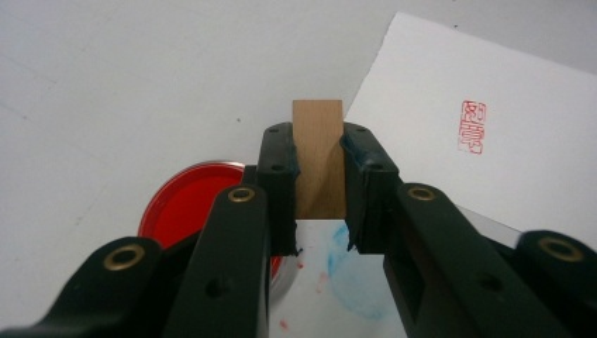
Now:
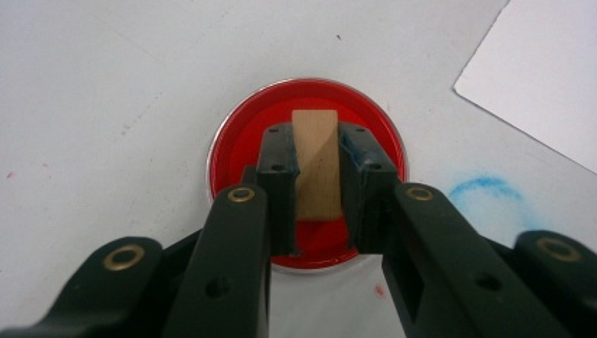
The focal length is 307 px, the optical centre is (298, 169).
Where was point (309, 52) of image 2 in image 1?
[216, 136]
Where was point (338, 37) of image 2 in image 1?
[238, 120]
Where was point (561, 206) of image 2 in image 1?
hidden
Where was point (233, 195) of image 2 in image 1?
on the gripper
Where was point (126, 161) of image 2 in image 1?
[80, 246]
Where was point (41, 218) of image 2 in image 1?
[15, 304]
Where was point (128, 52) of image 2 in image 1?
[78, 158]
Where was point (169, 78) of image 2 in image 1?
[111, 173]
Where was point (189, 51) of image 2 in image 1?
[124, 149]
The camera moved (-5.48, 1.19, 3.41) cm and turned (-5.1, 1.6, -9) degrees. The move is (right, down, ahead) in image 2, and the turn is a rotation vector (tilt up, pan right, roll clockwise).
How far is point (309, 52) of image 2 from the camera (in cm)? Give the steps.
Match in image 1: (216, 136)
Lens distortion: small
Corrected for the turn = (216, 136) rotated by (5.1, -1.6, 9) degrees = (214, 94)
Disparity in x = 214 - 309 = -95 px
Pixels from centre = 214 - 298 = -84 px
Depth = (focal length * move right - pixels from centre * move ahead) / disparity = (307 * (-5.48) - (-84) * 3.41) / (-95) = (-1682.36 - (-286.44)) / (-95) = -1395.92 / (-95) = 14.7 cm
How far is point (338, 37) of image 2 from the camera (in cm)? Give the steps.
Match in image 1: (238, 120)
Lens distortion: small
Corrected for the turn = (238, 120) rotated by (5.1, -1.6, 9) degrees = (239, 81)
Disparity in x = 239 - 338 = -99 px
Pixels from centre = 239 - 298 = -59 px
Depth = (focal length * move right - pixels from centre * move ahead) / disparity = (307 * (-5.48) - (-59) * 3.41) / (-99) = (-1682.36 - (-201.19)) / (-99) = -1481.17 / (-99) = 15.0 cm
